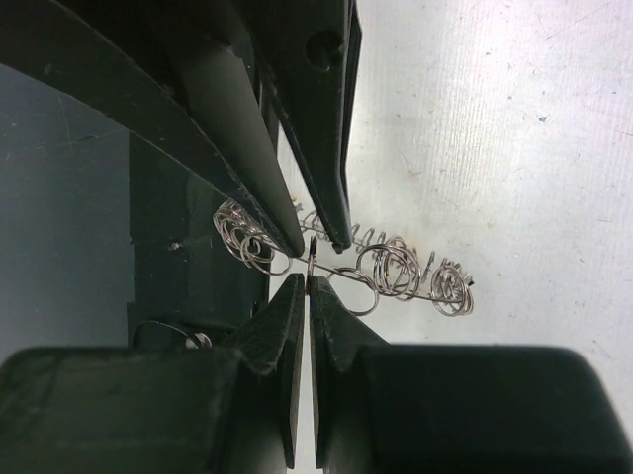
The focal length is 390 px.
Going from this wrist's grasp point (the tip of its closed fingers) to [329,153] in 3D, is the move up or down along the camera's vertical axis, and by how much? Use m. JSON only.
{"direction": "up", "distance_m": 0.040}

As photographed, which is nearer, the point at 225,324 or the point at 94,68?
the point at 94,68

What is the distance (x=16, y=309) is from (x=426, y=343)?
47.1cm

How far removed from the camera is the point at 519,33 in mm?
304

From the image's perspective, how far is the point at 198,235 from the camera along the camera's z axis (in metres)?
0.391

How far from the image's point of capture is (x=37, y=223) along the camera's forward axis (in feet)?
1.424

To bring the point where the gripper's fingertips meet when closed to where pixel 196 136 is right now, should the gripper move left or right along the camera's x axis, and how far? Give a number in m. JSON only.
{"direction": "left", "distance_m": 0.025}

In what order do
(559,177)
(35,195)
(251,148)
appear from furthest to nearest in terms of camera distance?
(35,195)
(559,177)
(251,148)

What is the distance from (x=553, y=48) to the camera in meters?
0.300

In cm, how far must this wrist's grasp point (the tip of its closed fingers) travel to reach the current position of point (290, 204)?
3.1

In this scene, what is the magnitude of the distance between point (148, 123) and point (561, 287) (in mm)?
347

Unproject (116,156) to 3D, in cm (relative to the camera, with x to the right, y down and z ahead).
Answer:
(-20.4, -8.2, 39.9)

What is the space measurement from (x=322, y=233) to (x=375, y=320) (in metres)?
0.095

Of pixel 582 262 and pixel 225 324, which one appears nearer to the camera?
pixel 582 262

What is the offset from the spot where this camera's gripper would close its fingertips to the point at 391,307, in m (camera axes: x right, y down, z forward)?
(0.073, 0.048, 0.209)

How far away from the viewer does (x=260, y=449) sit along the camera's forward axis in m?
0.059

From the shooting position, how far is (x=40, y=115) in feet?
1.352

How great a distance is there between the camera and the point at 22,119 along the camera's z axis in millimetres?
418

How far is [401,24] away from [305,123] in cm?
28.4

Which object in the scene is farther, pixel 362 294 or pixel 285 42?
pixel 362 294

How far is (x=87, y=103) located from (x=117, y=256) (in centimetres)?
37.8

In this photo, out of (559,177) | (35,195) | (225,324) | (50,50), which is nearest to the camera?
(50,50)

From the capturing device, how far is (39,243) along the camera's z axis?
0.438 m

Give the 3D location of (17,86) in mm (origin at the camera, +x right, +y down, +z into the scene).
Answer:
(-319, -160, 413)

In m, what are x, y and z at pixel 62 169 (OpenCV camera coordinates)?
(-0.271, -0.072, 0.416)

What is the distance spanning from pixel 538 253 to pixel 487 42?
0.177m

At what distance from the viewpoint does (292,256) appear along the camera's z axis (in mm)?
139
